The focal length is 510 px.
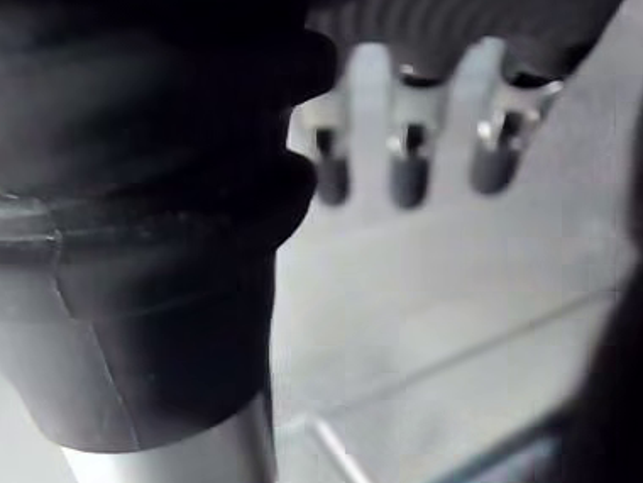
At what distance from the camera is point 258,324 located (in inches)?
2.62

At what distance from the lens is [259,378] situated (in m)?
0.069

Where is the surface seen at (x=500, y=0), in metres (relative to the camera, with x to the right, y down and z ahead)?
(0.042, -0.056, 0.121)

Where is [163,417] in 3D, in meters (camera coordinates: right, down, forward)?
(-0.019, 0.021, 0.062)

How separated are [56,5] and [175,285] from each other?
26 millimetres

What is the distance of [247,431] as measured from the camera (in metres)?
0.069

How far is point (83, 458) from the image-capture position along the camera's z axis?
0.065m

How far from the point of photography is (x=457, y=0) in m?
0.120

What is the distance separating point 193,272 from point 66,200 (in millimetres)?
13

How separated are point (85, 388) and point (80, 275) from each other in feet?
0.050

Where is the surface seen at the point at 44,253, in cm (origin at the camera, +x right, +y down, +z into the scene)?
(-2.7, 0.1, 5.4)

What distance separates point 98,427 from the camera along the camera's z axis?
0.204ft

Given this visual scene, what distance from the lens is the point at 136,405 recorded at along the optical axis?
0.061 meters

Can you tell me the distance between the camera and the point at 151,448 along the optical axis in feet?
0.209

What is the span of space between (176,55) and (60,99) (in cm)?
1.2

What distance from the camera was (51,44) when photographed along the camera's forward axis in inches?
1.91

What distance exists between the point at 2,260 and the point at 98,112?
0.059 feet
